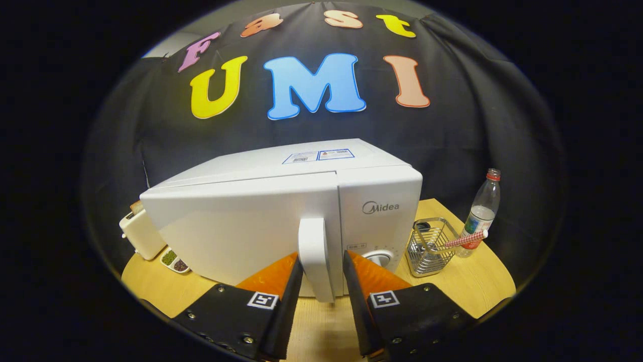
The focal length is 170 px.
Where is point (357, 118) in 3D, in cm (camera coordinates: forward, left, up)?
(53.9, -12.7, 25.4)

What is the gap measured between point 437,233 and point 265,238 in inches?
12.28

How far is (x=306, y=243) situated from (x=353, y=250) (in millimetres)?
54

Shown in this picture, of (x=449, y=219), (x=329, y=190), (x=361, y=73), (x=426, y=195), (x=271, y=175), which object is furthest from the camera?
(x=426, y=195)

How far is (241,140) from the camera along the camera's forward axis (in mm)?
567

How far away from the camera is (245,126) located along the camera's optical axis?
1.806ft

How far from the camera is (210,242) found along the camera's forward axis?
0.481ft

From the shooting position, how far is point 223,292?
2.33 inches

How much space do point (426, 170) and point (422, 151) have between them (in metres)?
0.086

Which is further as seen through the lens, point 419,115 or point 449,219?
point 419,115

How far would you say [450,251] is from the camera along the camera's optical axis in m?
0.178

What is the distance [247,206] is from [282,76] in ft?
1.959

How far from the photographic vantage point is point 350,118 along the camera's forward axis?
541mm

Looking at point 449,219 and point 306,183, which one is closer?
point 306,183

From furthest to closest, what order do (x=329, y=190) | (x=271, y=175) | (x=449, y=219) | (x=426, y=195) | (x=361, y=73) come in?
(x=426, y=195) → (x=361, y=73) → (x=449, y=219) → (x=271, y=175) → (x=329, y=190)

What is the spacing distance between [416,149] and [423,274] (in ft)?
1.615

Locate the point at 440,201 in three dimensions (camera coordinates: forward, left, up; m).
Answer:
(0.559, -0.496, -0.094)

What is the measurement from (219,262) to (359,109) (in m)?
0.614

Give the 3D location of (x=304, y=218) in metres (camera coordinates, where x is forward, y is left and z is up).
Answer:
(0.123, 0.013, -0.033)

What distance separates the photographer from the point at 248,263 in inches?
6.03

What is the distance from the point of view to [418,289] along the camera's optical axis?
6.0 centimetres

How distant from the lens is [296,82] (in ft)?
1.623

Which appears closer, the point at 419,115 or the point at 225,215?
the point at 225,215
